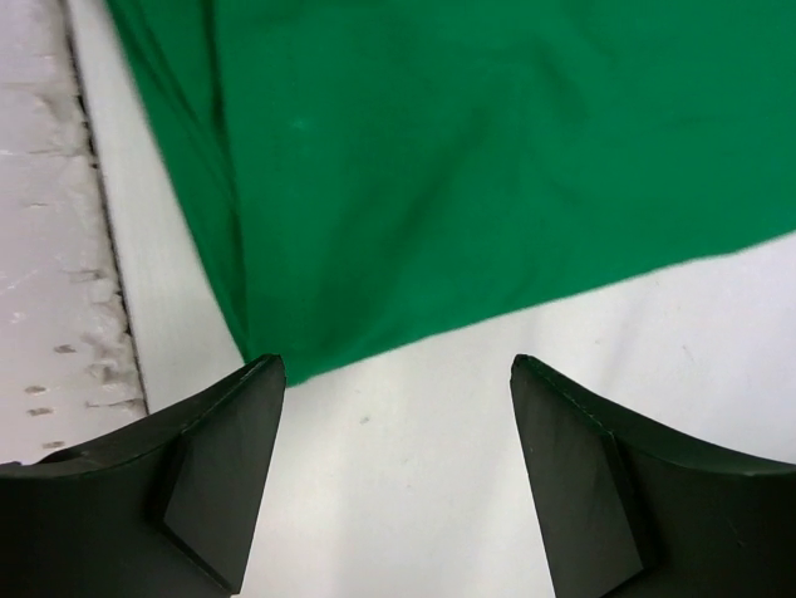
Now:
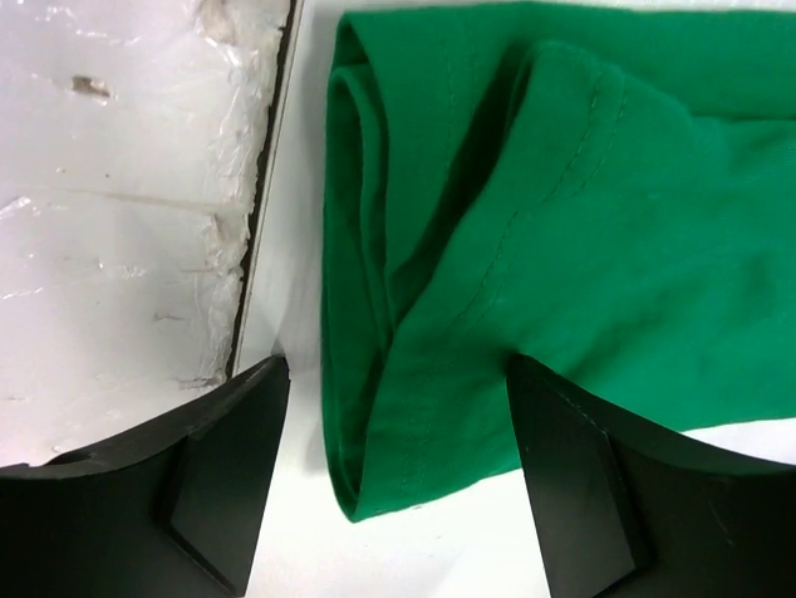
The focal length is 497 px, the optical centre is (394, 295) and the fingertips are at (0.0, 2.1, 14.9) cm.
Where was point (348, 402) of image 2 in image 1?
[229, 280]
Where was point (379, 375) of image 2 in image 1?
[240, 232]
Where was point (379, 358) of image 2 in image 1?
[236, 219]
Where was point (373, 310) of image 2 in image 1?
[212, 171]
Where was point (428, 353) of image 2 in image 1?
[271, 204]
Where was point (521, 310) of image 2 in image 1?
[333, 135]
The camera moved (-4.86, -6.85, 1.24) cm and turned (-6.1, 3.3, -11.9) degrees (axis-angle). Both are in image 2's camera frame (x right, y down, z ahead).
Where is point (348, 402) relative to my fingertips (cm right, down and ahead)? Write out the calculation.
Match in image 1: (229, 280)
Lens distortion: small
With the camera's turn undone = (229, 280) rotated by (6.1, -3.3, 11.9) degrees = (207, 188)
Shift in y = 188 - 402 = -214 px
Pixels from centre = 188 - 295 = -107 px
Depth = (focal length · move down - pixels from centre · move ahead) / shift = (497 · (-6.85) - (-107) · 1.24) / (-214) = (-3404.45 - (-132.68)) / (-214) = -3271.77 / (-214) = 15.3 cm
Right of the camera = (x - centre x) · depth / focal length = (348 - 394) · 15.3 / 497 = -1.4 cm
Down from the camera = (y - centre y) · depth / focal length = (402 - 295) · 15.3 / 497 = 3.3 cm
Offset = (right, down, depth) - fingertips = (-1.4, 3.3, 15.3) - (0.0, 2.1, 14.9) = (-1.4, 1.2, 0.4) cm
Between the fingers? maybe
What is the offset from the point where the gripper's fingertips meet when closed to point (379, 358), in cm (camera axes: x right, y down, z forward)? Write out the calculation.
Match in image 1: (236, 219)
Lens distortion: small
With the camera's turn undone = (236, 219) rotated by (6.1, -3.3, 11.9) degrees = (225, 126)
Shift in y = 126 - 358 = -232 px
Pixels from centre = 126 - 295 = -169 px
Depth = (focal length · move down - pixels from centre · move ahead) / shift = (497 · (-6.85) - (-169) · 1.24) / (-232) = (-3404.45 - (-209.56)) / (-232) = -3194.89 / (-232) = 13.8 cm
Right of the camera = (x - centre x) · depth / focal length = (379 - 394) · 13.8 / 497 = -0.4 cm
Down from the camera = (y - centre y) · depth / focal length = (358 - 295) · 13.8 / 497 = 1.7 cm
Offset = (right, down, depth) - fingertips = (-0.4, 1.7, 13.8) - (0.0, 2.1, 14.9) = (-0.4, -0.4, -1.1) cm
Between the fingers? maybe
